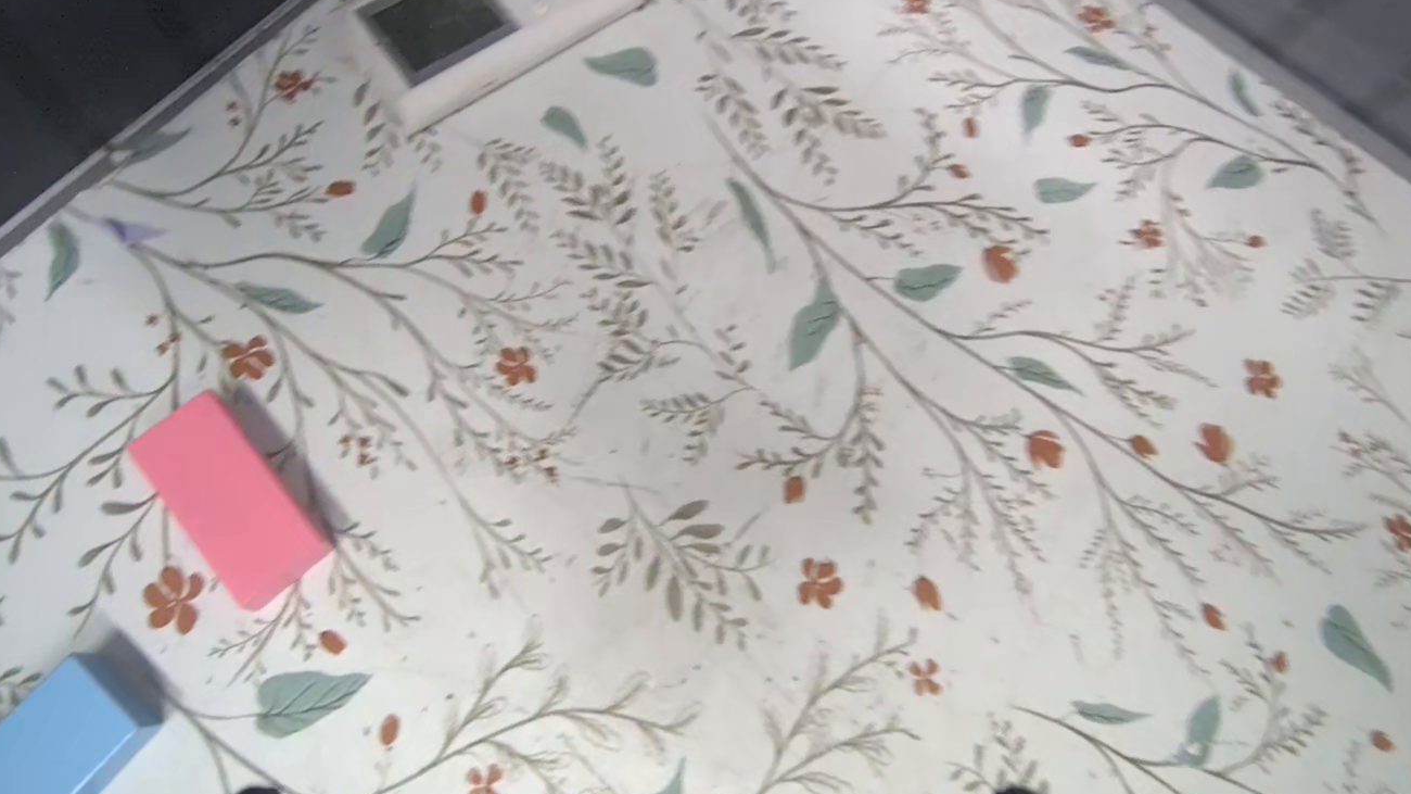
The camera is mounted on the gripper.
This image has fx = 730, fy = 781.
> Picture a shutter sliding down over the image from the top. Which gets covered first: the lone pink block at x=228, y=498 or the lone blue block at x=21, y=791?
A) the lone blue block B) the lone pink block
B
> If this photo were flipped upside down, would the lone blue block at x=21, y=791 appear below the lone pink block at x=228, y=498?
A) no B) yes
A
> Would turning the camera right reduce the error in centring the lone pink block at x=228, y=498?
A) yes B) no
B
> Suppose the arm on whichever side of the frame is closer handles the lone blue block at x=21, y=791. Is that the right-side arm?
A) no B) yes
A
